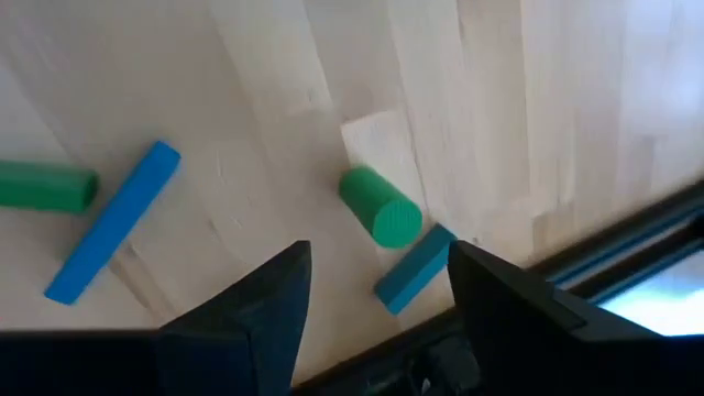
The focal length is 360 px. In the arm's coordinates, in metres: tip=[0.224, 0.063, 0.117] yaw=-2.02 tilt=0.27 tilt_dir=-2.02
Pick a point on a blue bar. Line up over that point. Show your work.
Blue bar: pixel (110, 238)
Where the gripper would land: (314, 158)
Offset right in the image ≈ -0.108 m
Offset up in the image ≈ -0.023 m
Image right, in the arm's axes = (cos(yaw), sin(yaw)) = (cos(-2.02), sin(-2.02)) = (-0.434, -0.901)
Image up, in the arm's axes = (-sin(yaw), cos(yaw)) = (0.901, -0.434)
Move = offset right × image right + offset up × image up = -0.108 × (-0.434, -0.901) + (-0.023) × (0.901, -0.434) = (0.026, 0.107) m
Target = tip + move = (0.224, 0.063) + (0.026, 0.107) = (0.250, 0.170) m
Length of the move = √(0.026² + 0.107²) = 0.110 m
Lined up before the move (within 0.02 m)? 0.110 ≥ 0.02, so no
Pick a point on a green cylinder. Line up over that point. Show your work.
Green cylinder: pixel (378, 207)
Where the gripper would land: (314, 158)
Offset right in the image ≈ 0.025 m
Offset up in the image ≈ -0.015 m
Image right, in the arm's axes = (cos(yaw), sin(yaw)) = (cos(-2.02), sin(-2.02)) = (-0.434, -0.901)
Image up, in the arm's axes = (-sin(yaw), cos(yaw)) = (0.901, -0.434)
Move = offset right × image right + offset up × image up = 0.025 × (-0.434, -0.901) + (-0.015) × (0.901, -0.434) = (-0.024, -0.016) m
Target = tip + move = (0.224, 0.063) + (-0.024, -0.016) = (0.200, 0.047) m
Length of the move = √((-0.024)² + (-0.016)²) = 0.029 m
Lined up before the move (within 0.02 m)? 0.029 ≥ 0.02, so no
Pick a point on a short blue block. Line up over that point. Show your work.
Short blue block: pixel (416, 267)
Where the gripper would land: (314, 158)
Offset right in the image ≈ 0.070 m
Offset up in the image ≈ -0.084 m
Image right, in the arm's axes = (cos(yaw), sin(yaw)) = (cos(-2.02), sin(-2.02)) = (-0.434, -0.901)
Image up, in the arm's axes = (-sin(yaw), cos(yaw)) = (0.901, -0.434)
Move = offset right × image right + offset up × image up = 0.070 × (-0.434, -0.901) + (-0.084) × (0.901, -0.434) = (-0.106, -0.027) m
Target = tip + move = (0.224, 0.063) + (-0.106, -0.027) = (0.118, 0.036) m
Length of the move = √((-0.106)² + (-0.027)²) = 0.109 m
Lined up before the move (within 0.02 m)? 0.109 ≥ 0.02, so no
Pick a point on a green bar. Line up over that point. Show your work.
Green bar: pixel (45, 184)
Where the gripper would land: (314, 158)
Offset right in the image ≈ -0.131 m
Offset up in the image ≈ 0.005 m, ignoring height (the point only appears below the landing spot because of the viewpoint)
Image right, in the arm's axes = (cos(yaw), sin(yaw)) = (cos(-2.02), sin(-2.02)) = (-0.434, -0.901)
Image up, in the arm's axes = (-sin(yaw), cos(yaw)) = (0.901, -0.434)
Move = offset right × image right + offset up × image up = -0.131 × (-0.434, -0.901) + 0.005 × (0.901, -0.434) = (0.061, 0.116) m
Target = tip + move = (0.224, 0.063) + (0.061, 0.116) = (0.285, 0.179) m
Length of the move = √(0.061² + 0.116²) = 0.131 m
Lined up before the move (within 0.02 m)? 0.131 ≥ 0.02, so no
